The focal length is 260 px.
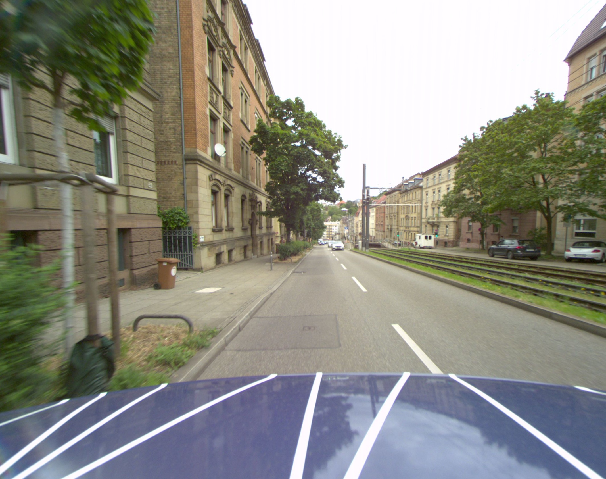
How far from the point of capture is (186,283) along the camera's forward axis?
31.6 feet

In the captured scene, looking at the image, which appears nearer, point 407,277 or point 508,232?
point 407,277

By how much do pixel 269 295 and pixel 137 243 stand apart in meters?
3.98

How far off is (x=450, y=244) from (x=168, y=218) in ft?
155

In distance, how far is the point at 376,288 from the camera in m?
8.27

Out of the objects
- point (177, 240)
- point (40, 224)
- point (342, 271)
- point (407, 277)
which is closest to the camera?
point (40, 224)

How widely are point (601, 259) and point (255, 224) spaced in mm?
23746

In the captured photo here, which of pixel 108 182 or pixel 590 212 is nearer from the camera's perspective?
pixel 108 182

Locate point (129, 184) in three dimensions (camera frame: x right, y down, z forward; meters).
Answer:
(-4.66, -1.49, 7.36)

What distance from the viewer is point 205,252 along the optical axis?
467 inches

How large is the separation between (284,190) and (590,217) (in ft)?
88.3

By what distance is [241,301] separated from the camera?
6.88 metres

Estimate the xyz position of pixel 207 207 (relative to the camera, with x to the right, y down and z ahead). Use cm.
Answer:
(-436, -145, 1229)

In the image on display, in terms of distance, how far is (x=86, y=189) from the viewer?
616 cm

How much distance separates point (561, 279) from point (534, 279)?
772 mm

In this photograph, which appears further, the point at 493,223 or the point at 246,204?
the point at 493,223

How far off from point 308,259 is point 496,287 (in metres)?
15.6

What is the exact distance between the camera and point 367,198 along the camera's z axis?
3105cm

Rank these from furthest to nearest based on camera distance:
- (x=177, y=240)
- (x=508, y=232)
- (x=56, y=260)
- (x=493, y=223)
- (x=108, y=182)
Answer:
(x=508, y=232)
(x=493, y=223)
(x=177, y=240)
(x=108, y=182)
(x=56, y=260)

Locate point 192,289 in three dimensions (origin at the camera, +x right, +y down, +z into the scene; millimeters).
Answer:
(-3571, 1636, 8715)

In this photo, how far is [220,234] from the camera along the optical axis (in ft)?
45.3

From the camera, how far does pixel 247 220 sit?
61.3 ft

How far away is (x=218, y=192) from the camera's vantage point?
13857 millimetres
